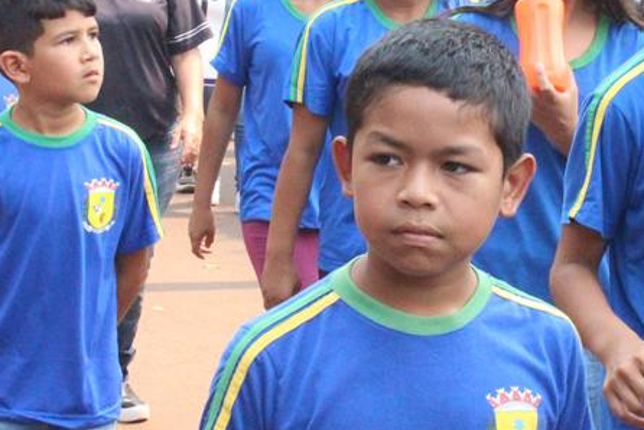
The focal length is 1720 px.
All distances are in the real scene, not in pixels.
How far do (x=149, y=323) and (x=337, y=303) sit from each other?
622cm

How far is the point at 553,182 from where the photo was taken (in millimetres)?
4169

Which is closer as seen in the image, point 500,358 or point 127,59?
point 500,358

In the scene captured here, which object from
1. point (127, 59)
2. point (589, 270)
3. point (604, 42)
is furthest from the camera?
point (127, 59)

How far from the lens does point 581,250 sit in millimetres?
3415

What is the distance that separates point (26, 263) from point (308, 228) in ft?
4.26

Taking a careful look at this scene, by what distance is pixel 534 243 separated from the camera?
416 centimetres

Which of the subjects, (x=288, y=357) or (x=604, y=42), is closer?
(x=288, y=357)

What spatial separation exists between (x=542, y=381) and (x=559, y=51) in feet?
4.99

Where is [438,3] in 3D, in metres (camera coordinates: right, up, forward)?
(0.35, 0.64, 5.21)

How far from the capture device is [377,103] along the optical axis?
8.94 ft

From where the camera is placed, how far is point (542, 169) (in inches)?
164

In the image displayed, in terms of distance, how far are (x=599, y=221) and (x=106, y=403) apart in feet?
5.20

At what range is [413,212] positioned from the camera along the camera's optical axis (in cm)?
261

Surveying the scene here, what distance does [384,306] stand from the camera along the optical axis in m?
2.65

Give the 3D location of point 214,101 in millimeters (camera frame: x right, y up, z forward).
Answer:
(-381, 405, 6218)

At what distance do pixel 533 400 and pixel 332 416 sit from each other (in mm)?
347

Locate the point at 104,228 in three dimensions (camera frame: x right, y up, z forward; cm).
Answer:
(-56, -4, 452)

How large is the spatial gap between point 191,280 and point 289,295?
476 cm

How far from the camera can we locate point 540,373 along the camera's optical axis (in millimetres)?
2709

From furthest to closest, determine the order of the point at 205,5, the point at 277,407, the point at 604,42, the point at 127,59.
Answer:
the point at 205,5, the point at 127,59, the point at 604,42, the point at 277,407

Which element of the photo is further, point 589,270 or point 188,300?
point 188,300

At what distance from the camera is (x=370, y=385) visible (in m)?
2.57
